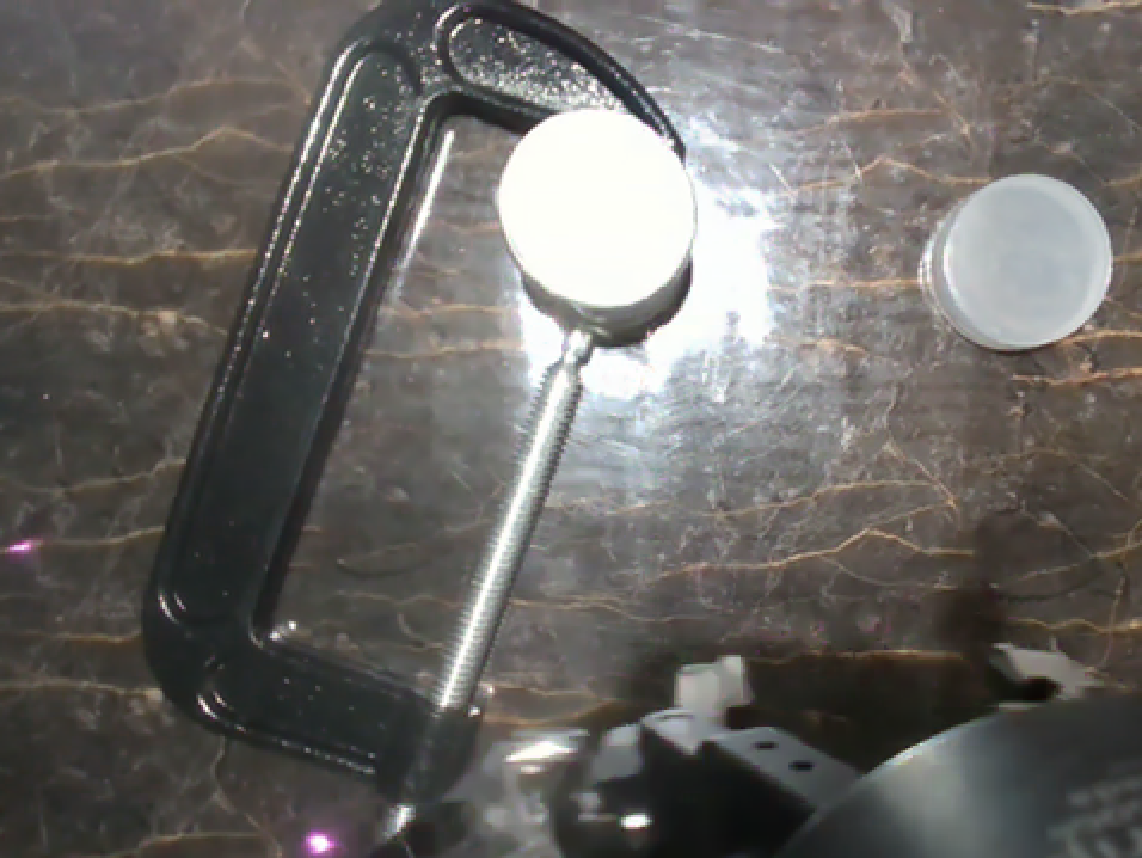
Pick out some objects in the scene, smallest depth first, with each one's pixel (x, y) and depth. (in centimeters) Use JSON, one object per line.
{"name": "white round cap", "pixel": [596, 209], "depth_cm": 35.2}
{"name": "black metal C-clamp", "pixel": [273, 412], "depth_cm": 41.0}
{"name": "white round cap", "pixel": [1026, 261], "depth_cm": 41.4}

